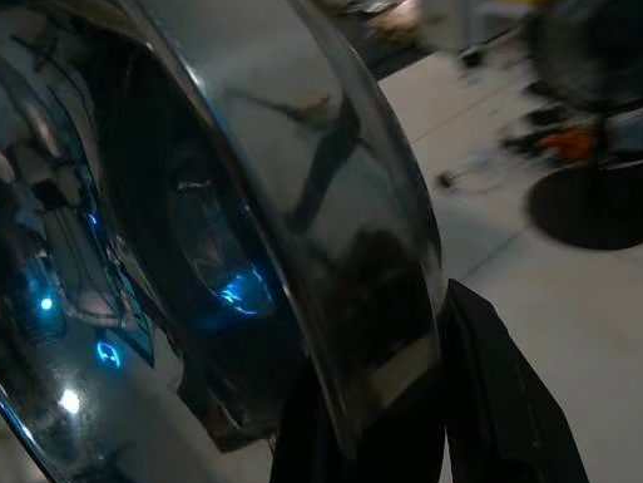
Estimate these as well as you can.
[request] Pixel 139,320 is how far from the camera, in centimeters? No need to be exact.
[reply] 18 cm
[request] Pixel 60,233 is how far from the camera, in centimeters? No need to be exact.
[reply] 16 cm
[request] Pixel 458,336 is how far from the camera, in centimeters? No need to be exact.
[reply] 8 cm
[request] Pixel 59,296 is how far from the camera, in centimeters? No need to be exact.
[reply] 18 cm
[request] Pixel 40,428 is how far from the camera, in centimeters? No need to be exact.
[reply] 18 cm
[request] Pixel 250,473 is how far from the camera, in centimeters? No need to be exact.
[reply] 16 cm
